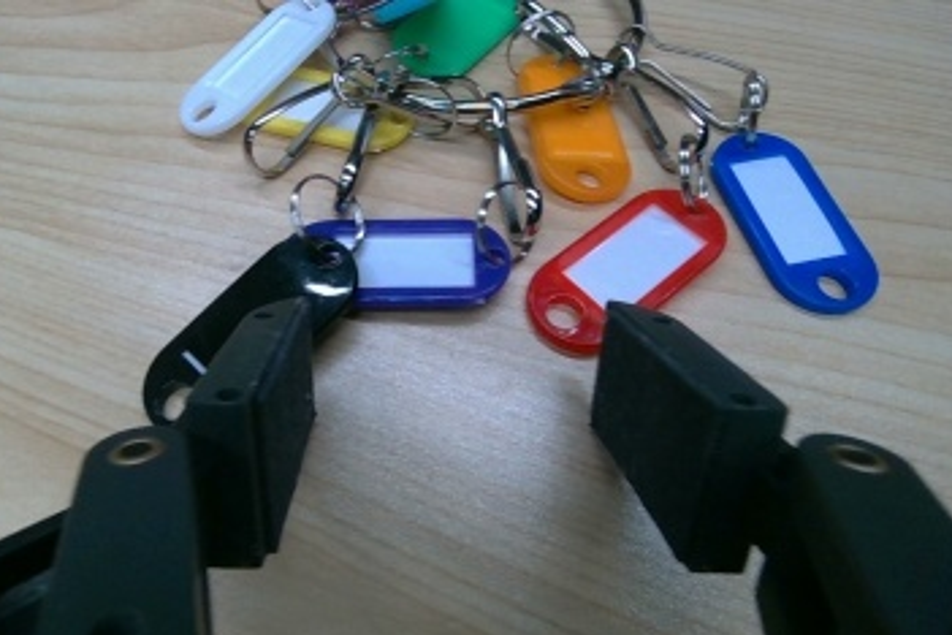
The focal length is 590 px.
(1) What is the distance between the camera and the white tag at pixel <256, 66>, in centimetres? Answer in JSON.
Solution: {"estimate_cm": 14.5}
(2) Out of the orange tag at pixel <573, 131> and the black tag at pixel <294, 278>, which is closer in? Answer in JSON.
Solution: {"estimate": "black tag"}
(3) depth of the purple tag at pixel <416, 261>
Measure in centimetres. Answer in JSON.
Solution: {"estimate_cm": 12.0}
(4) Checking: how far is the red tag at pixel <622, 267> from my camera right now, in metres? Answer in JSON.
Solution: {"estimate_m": 0.122}
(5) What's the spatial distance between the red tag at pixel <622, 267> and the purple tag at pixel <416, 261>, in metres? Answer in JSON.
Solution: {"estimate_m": 0.043}
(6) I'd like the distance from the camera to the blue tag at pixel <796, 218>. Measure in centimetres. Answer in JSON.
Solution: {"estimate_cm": 12.8}
